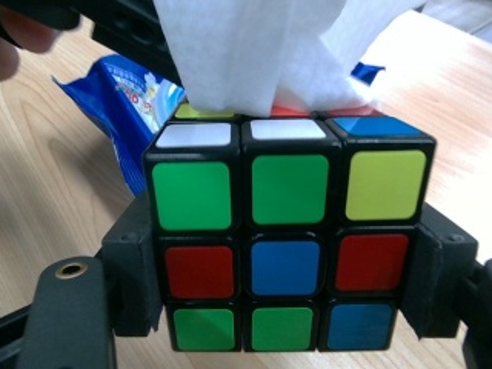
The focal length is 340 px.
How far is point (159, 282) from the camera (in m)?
0.078
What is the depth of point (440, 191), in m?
0.227
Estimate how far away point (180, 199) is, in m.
0.070
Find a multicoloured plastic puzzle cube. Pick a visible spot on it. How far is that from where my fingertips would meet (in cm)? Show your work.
Where the fingertips would meet: pixel (271, 204), depth ≈ 11.2 cm
Multicoloured plastic puzzle cube: pixel (288, 192), depth ≈ 7.1 cm
Ahead = object depth - fingertip depth = 7.1 - 11.2 = -4.1 cm
Right of the fingertips ≈ 0.0 cm
Down from the fingertips ≈ -0.5 cm
Distance = √(ahead² + right² + down²) = √((-4.1)² + 0.0² + (-0.5)²) = 4.1 cm
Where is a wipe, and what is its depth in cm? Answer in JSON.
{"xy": [265, 53], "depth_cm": 7.8}
